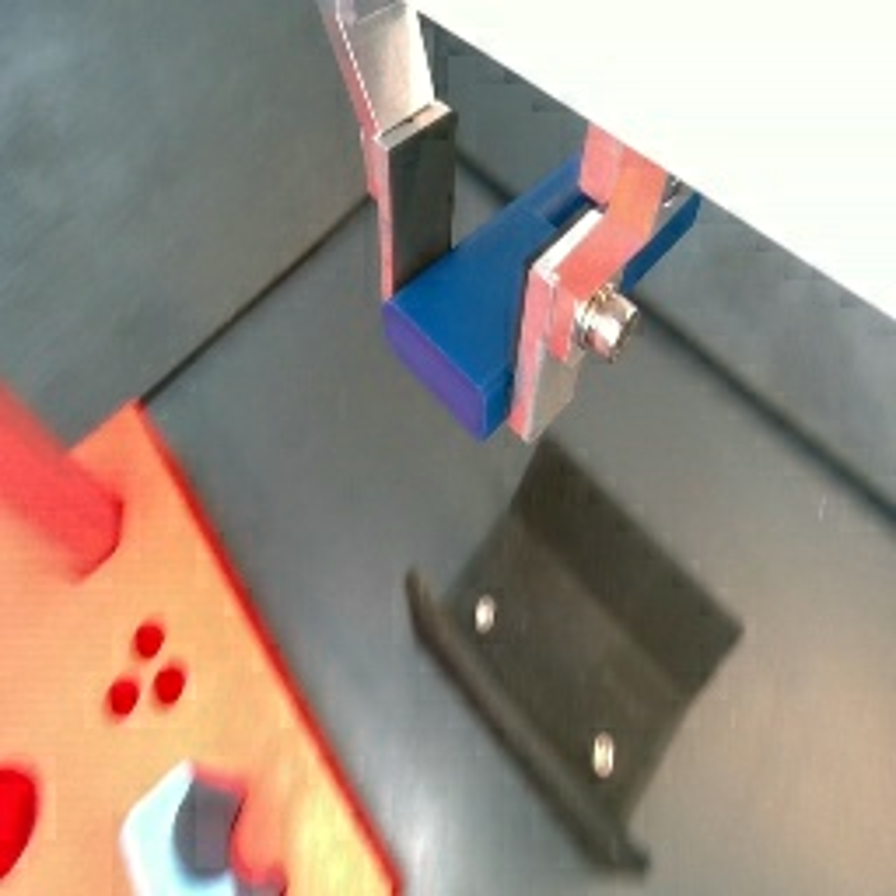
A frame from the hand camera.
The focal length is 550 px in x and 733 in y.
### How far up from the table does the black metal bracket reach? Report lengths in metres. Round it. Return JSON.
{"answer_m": 0.07}

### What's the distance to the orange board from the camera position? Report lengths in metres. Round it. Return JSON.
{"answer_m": 0.24}

